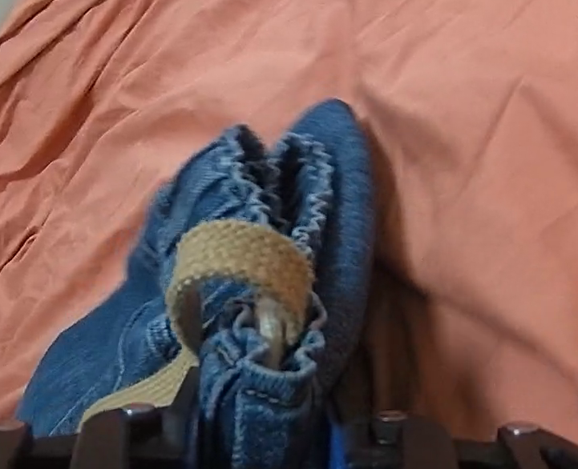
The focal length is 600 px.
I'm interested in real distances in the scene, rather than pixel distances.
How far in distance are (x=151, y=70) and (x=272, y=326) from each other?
0.507 m

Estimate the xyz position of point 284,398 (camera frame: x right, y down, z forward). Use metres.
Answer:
(-0.001, 0.031, 0.109)

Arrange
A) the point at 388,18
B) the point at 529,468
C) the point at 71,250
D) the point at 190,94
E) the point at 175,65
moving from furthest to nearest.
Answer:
the point at 71,250, the point at 175,65, the point at 190,94, the point at 388,18, the point at 529,468

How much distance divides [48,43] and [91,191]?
0.317m

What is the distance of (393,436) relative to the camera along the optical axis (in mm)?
94

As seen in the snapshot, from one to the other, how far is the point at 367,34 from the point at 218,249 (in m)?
0.185

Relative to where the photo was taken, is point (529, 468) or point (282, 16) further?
point (282, 16)

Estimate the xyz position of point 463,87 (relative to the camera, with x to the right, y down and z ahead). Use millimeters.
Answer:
(64, -54, 209)

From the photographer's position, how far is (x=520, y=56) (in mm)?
188

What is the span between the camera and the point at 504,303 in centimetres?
16.3

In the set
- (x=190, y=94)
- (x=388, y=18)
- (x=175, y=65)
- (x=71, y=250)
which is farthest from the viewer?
(x=71, y=250)

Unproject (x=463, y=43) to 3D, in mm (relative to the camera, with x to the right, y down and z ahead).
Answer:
(68, -74, 216)

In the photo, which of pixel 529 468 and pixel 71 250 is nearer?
pixel 529 468

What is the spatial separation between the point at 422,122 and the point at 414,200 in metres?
0.034

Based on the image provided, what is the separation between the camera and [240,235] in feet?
0.427

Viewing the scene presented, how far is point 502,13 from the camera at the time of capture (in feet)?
0.668

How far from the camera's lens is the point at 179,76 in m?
0.515

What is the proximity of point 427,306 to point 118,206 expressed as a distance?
397mm

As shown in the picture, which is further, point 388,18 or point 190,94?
point 190,94

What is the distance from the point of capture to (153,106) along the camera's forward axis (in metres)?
0.510

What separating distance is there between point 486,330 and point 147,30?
63.6cm

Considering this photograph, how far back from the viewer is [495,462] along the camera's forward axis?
0.085 m

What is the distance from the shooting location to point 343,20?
1.000ft
